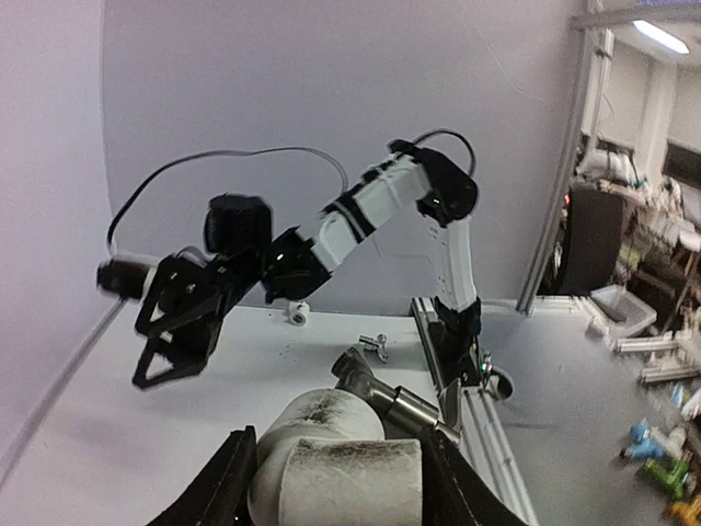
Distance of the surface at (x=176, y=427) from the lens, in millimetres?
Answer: Looks like 525 millimetres.
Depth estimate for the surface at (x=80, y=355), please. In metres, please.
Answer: Roughly 0.635 metres.
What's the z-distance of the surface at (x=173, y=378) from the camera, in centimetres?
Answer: Around 33.7 centimetres.
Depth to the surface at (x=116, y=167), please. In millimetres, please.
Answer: Around 741 millimetres.
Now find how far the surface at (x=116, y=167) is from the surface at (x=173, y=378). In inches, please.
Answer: Just about 24.8 inches.
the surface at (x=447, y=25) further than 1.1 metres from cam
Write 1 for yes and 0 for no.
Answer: 0
